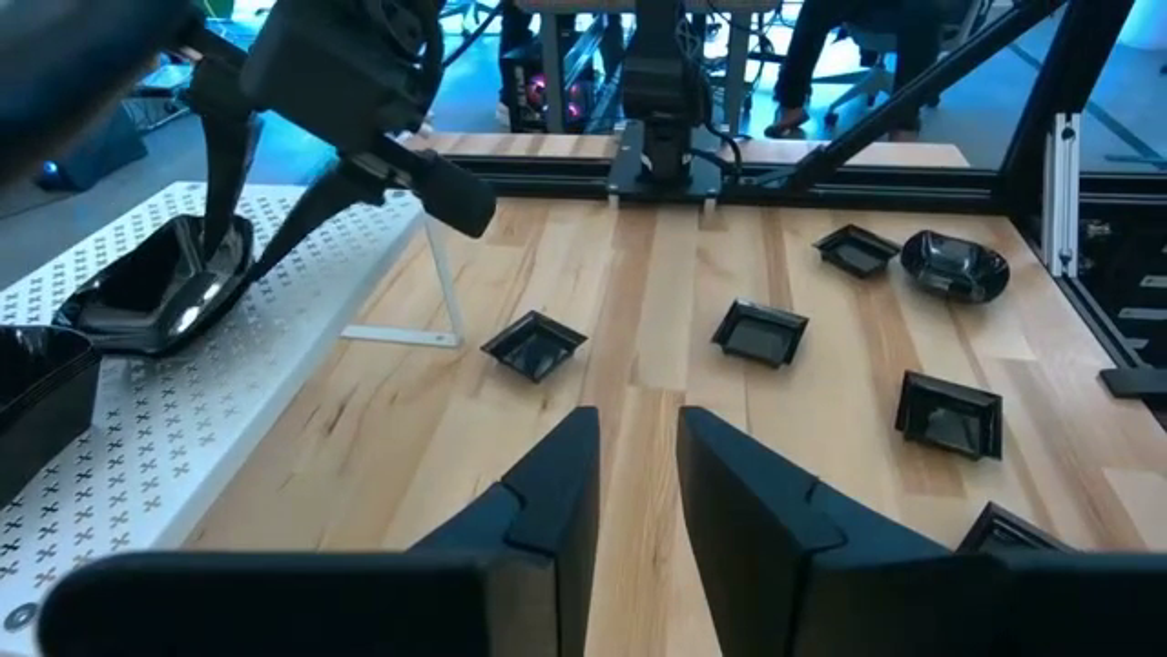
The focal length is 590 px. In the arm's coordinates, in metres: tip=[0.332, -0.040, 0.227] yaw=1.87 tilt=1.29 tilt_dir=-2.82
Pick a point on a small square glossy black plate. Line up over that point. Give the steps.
Small square glossy black plate: pixel (537, 344)
Going straight down, the gripper lands: below the picture
Error right in the picture: about -0.070 m
Error up in the picture: about 0.306 m
Picture right, in the arm's axes = (cos(yaw), sin(yaw)) = (cos(1.87), sin(1.87)) = (-0.295, 0.956)
Picture up, in the arm's axes = (-sin(yaw), cos(yaw)) = (-0.956, -0.295)
Move = error right * picture right + error up * picture up = -0.070 * (-0.295, 0.956) + 0.306 * (-0.956, -0.295) = (-0.272, -0.157) m
Target = tip + move = (0.332, -0.040) + (-0.272, -0.157) = (0.060, -0.197) m
Distance to move = sqrt((-0.272)^2 + (-0.157)^2) = 0.314 m
Lined up before moving (within 0.02 m)? 0.314 >= 0.02, so no
